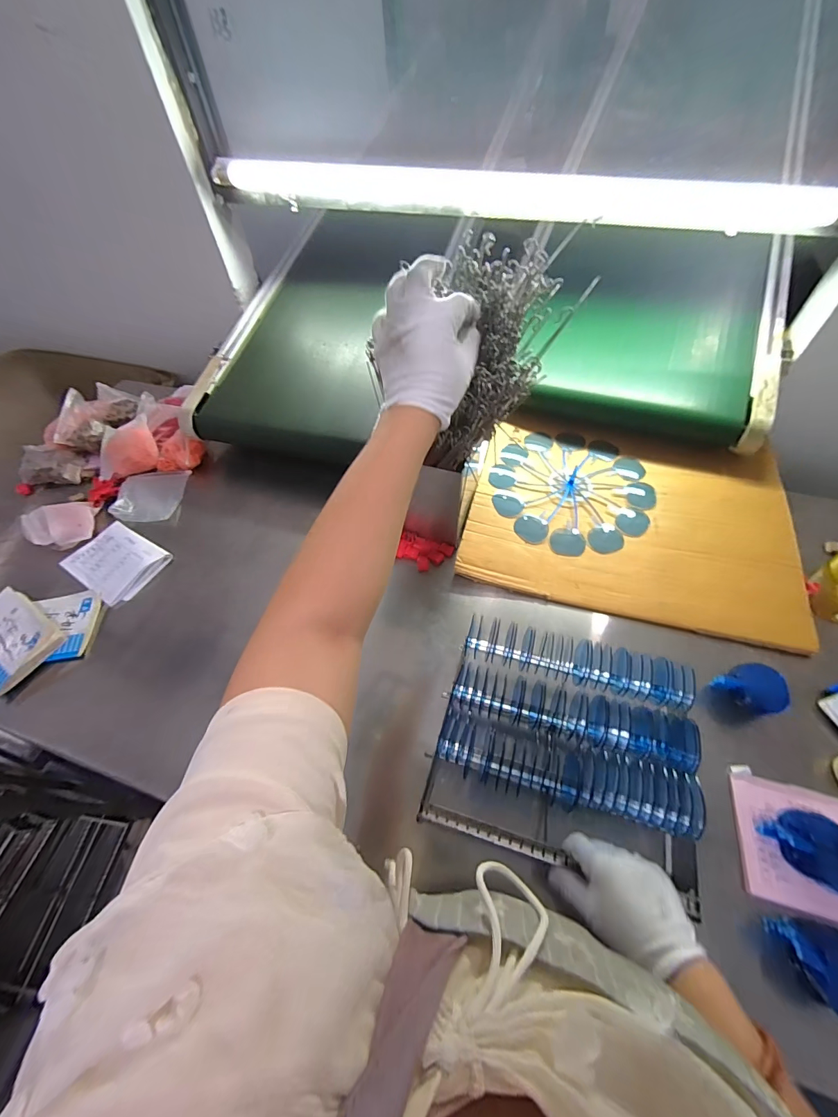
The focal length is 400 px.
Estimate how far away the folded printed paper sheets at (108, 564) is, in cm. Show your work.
Edges: (142, 536), (88, 590)
Actual span: about 15.0 cm
Span in the image = sqrt((142 - 88)^2 + (590 - 536)^2) = 76 px
Distance from the camera = focal length * actual span / span in the image = 400 * 15.0 / 76 = 78.9 cm
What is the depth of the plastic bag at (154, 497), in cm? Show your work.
Edges: (108, 513), (190, 473)
Actual span: about 20.2 cm
Span in the image = sqrt((190 - 108)^2 + (513 - 473)^2) = 91 px
Distance from the camera = focal length * actual span / span in the image = 400 * 20.2 / 91 = 88.8 cm
